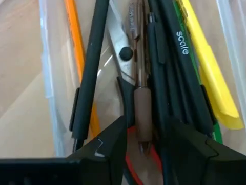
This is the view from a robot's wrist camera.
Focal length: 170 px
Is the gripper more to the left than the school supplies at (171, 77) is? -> Yep
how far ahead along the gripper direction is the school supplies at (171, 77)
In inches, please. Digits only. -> 0.6
